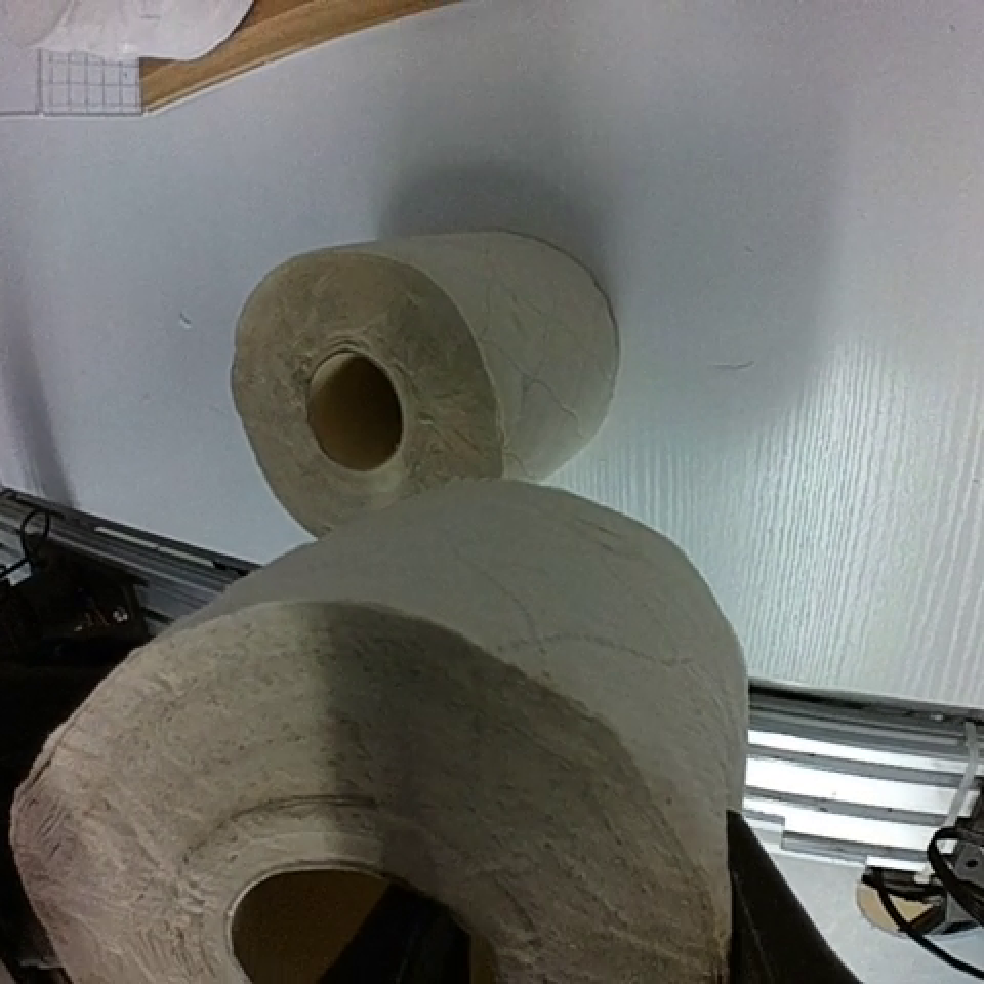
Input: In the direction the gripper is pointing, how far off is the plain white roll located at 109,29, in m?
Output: 0.236 m
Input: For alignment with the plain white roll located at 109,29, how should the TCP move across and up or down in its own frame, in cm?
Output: 21.4 cm left, 18.0 cm up
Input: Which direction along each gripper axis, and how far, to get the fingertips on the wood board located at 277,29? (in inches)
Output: 5.9 in left, 6.8 in up, 11.5 in forward
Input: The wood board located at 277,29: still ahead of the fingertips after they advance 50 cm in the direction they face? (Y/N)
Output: N
